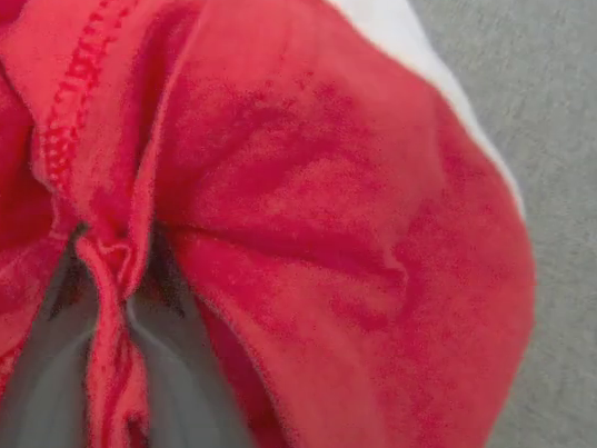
### distance from camera to the spot at pixel [515, 436]? Round it. Spell it out.
Fifteen centimetres

### depth of the spot at pixel [558, 37]
Round it. Spell it out.
Twenty-three centimetres

### Depth of the spot at pixel [553, 115] from the viewer? Round it. Spell it out.
Twenty centimetres

### Which one is closer to the lens, the spot at pixel [588, 224] or the spot at pixel [537, 12], in this image?
The spot at pixel [588, 224]

### How much distance lies between the spot at pixel [553, 115] and the spot at pixel [537, 12], point to point? Round it. Spell it out.
Five centimetres

### how far apart the spot at pixel [588, 224] and the spot at pixel [515, 436]
Round it. Spell it out.
Seven centimetres

